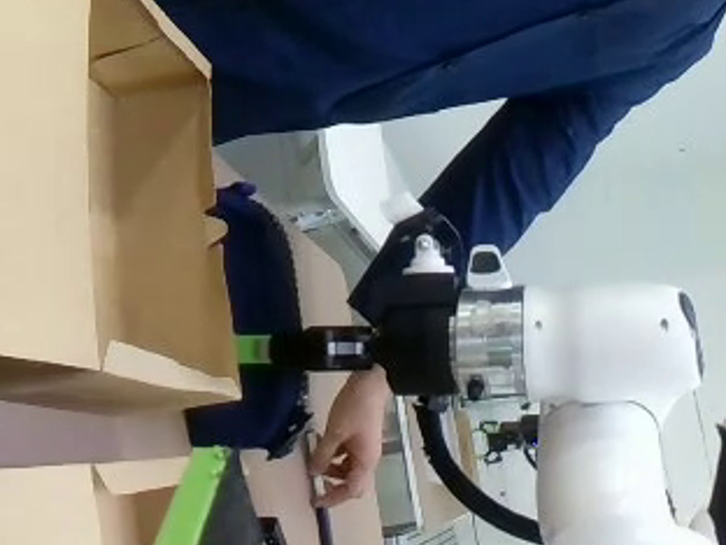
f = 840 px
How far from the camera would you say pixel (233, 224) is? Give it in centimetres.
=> 69.3 cm
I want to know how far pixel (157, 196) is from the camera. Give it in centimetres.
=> 58.5 cm
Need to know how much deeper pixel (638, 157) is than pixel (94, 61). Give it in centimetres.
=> 310.1 cm
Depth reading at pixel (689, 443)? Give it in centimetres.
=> 327.5 cm
